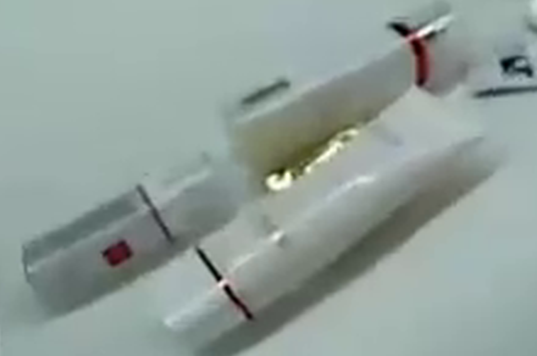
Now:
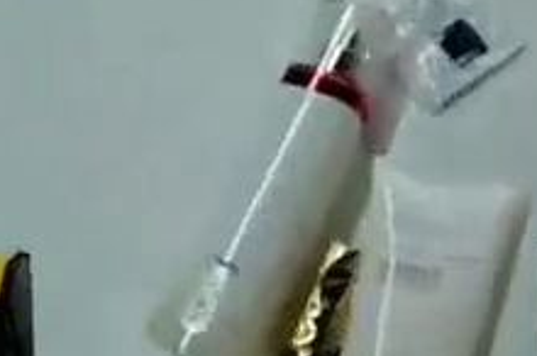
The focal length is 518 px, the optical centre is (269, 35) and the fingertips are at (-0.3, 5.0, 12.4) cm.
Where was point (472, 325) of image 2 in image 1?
[406, 183]
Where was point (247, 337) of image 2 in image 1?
[262, 145]
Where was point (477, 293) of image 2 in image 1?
[416, 165]
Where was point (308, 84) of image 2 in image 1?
[405, 36]
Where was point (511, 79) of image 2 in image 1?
out of view
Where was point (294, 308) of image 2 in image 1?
[305, 143]
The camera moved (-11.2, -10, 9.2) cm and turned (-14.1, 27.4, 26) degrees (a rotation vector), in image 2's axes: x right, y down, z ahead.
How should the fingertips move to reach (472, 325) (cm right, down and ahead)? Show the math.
Same point in image 1: (406, 183)
Lens distortion: too large to triangulate
Depth ≈ 15.5 cm
Right of the camera ≈ 7.3 cm
Down from the camera ≈ 10.5 cm
From the fingertips = (right, down, depth) - fingertips = (7.3, 10.5, 15.5) - (-0.3, 5.0, 12.4) = (7.6, 5.5, 3.1) cm
If I closed now, would that point be between the fingertips? no
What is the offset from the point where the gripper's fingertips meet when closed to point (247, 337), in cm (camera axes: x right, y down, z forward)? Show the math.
Same point in image 1: (262, 145)
Lens distortion: too large to triangulate
Depth ≈ 17.3 cm
Right of the camera ≈ -0.8 cm
Down from the camera ≈ 11.5 cm
From the fingertips = (right, down, depth) - fingertips = (-0.8, 11.5, 17.3) - (-0.3, 5.0, 12.4) = (-0.5, 6.5, 4.9) cm
If I closed now, would that point be between the fingertips? no
